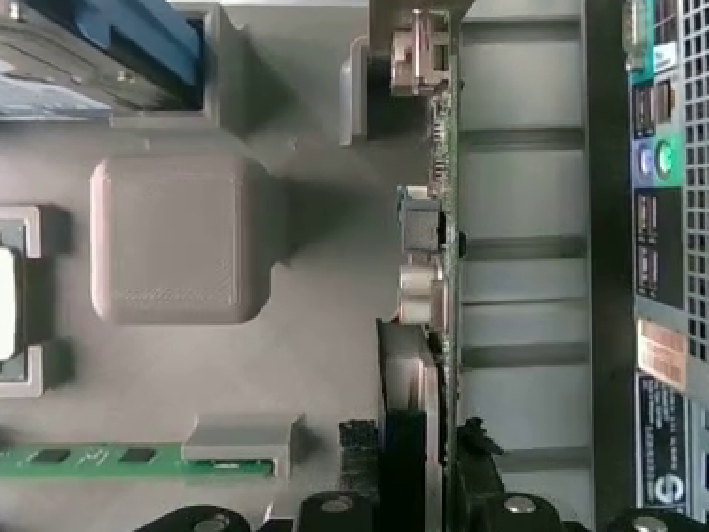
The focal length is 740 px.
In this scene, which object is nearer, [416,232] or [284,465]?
[416,232]

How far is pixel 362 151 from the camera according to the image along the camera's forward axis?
263mm

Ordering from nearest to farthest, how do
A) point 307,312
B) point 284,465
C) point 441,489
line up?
1. point 441,489
2. point 284,465
3. point 307,312

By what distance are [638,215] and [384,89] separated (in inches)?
3.78

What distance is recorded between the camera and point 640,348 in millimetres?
252

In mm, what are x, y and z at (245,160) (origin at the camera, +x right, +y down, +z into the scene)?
(-19, -18, 127)

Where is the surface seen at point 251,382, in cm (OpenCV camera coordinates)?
(-3.7, 4.2, 27.1)

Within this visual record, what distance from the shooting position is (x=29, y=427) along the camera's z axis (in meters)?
0.271

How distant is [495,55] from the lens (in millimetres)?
265

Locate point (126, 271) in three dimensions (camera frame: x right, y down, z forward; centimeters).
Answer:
(-3.8, 0.1, 12.6)

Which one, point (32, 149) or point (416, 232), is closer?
point (416, 232)

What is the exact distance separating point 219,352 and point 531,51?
6.19 inches

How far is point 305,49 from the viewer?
26.1cm

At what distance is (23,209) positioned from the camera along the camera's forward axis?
0.254 meters

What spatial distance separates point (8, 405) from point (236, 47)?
0.150 metres

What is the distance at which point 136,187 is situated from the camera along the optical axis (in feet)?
0.409

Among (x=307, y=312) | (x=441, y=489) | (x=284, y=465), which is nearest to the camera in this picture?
(x=441, y=489)

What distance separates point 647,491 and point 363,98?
0.169m

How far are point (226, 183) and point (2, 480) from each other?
17.3 centimetres

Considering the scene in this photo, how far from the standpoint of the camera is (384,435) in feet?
0.456

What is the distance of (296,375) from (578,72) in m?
0.150

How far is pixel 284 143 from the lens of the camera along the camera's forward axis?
26.3 cm
